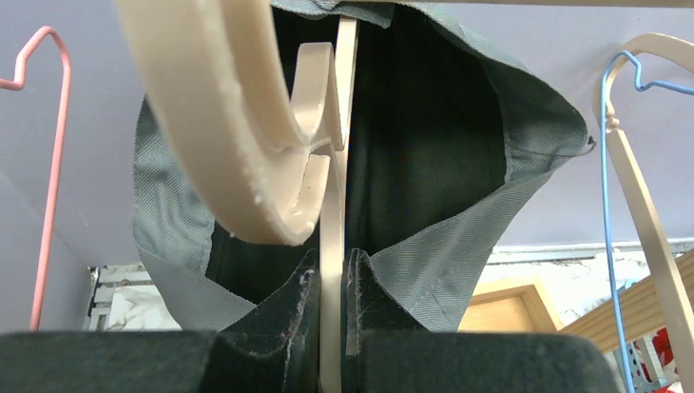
1. Would point 112,291 be more than 100 centimetres from the camera in this shot? (Y/N)
N
2. Now determine: point 4,286 or point 575,274, which is farther from the camera?
Point 575,274
3. which one closer to camera, point 377,344 or point 662,274?
Point 377,344
4. Out of point 298,363 and point 371,193, which is closer in?
Point 298,363
5. If you measured straight from point 298,363 to point 371,193 with a ruler, what would you get?
13.4 centimetres
